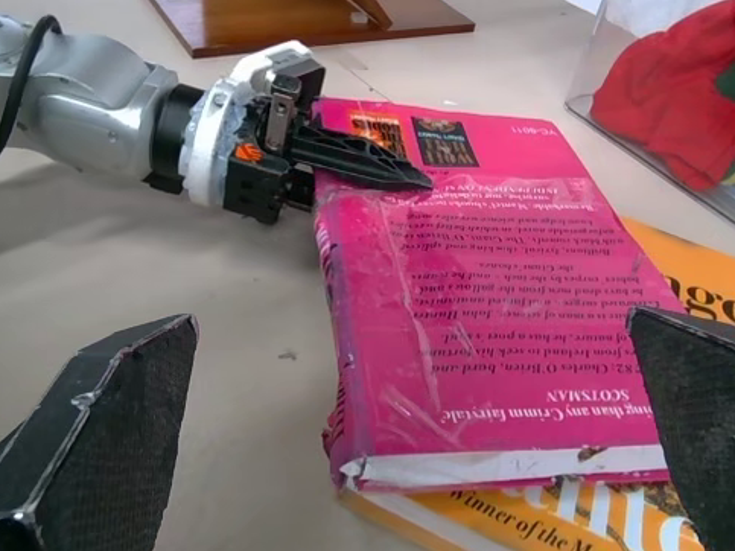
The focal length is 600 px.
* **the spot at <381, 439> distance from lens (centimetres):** 21.1
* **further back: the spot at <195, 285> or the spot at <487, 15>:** spot at <487, 15>
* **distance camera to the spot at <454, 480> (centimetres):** 22.4
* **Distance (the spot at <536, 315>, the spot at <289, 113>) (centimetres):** 15.3
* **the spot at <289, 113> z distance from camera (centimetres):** 29.6
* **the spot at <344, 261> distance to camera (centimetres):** 27.3
